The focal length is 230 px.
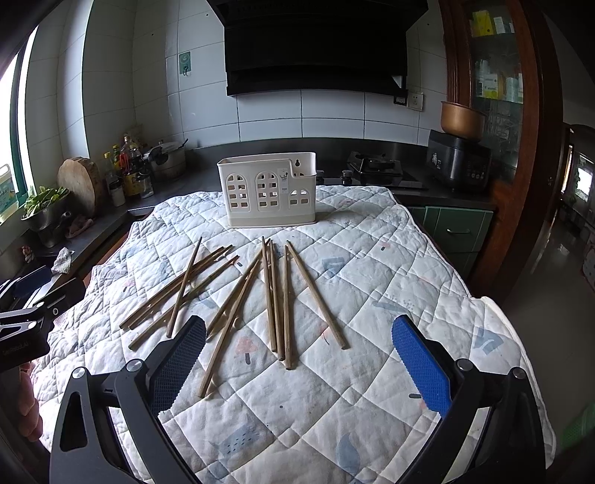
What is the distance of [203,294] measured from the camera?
32.3 centimetres

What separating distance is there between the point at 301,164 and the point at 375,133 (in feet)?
2.812

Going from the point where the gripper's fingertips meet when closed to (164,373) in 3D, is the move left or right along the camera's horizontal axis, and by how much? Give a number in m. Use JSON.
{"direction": "left", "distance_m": 0.050}

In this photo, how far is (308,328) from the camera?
26.8 centimetres

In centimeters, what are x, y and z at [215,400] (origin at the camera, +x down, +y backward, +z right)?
(15.0, -18.7, -8.3)

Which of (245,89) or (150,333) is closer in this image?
(150,333)

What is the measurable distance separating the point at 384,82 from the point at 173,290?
4.014ft

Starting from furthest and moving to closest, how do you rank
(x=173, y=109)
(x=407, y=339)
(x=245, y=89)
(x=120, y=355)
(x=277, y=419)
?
(x=173, y=109)
(x=245, y=89)
(x=120, y=355)
(x=277, y=419)
(x=407, y=339)

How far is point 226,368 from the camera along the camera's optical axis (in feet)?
0.724

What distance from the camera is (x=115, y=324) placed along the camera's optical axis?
0.260 metres

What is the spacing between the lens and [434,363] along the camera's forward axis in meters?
0.065

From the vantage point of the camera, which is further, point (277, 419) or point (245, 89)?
point (245, 89)

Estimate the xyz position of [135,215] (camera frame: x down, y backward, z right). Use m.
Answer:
(-0.152, -0.739, -0.641)

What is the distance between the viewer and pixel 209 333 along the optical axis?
0.848ft

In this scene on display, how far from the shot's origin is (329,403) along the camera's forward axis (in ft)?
0.616

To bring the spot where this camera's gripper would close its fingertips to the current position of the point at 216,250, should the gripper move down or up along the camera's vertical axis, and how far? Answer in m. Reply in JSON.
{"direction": "up", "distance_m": 0.043}

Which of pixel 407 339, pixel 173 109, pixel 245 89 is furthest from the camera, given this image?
pixel 173 109

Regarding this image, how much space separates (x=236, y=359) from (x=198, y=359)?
4.7cm

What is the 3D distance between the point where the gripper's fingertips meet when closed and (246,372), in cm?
13.8

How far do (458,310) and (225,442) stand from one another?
327 mm

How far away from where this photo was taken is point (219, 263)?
382 mm

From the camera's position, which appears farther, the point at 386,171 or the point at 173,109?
the point at 173,109

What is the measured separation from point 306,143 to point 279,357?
1.098m

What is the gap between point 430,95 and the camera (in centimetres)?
89.2

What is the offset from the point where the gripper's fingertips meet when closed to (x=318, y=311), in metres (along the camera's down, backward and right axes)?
(0.039, -0.163, 0.027)

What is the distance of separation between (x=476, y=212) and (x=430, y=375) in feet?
3.238

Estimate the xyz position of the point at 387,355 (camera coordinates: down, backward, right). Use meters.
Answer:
(0.116, -0.228, 0.104)
